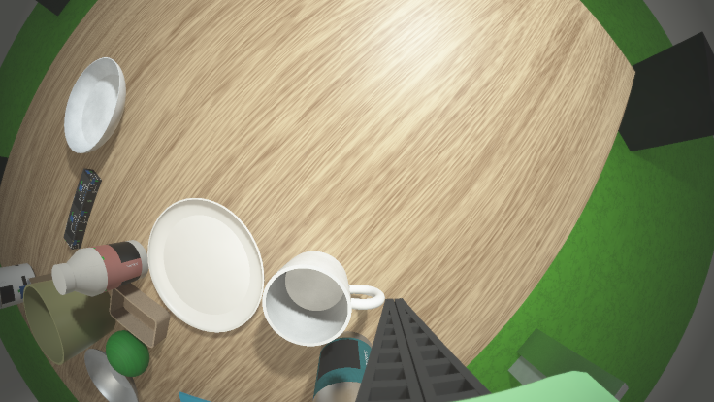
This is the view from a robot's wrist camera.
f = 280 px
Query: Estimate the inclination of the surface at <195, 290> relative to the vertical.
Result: About 90°
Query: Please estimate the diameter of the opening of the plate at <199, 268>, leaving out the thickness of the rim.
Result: About 0.155 metres
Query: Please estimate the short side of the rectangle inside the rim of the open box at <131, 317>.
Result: About 0.045 metres
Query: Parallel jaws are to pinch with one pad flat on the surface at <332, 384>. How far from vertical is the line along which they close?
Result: About 90°
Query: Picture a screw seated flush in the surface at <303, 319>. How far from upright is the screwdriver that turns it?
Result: About 88°
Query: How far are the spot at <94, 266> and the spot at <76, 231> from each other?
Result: About 0.159 metres
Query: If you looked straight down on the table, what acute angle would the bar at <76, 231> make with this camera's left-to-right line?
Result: About 58°
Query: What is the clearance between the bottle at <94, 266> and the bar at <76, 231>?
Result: About 0.089 metres
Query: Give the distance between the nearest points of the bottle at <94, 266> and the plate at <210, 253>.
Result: About 0.010 metres
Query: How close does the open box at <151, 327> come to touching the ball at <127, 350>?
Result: About 0.009 metres
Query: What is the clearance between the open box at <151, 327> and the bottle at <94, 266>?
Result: About 0.012 metres
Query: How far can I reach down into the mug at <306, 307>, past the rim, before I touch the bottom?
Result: About 0.070 metres
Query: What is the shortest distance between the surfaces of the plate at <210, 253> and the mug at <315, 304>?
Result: About 0.017 metres
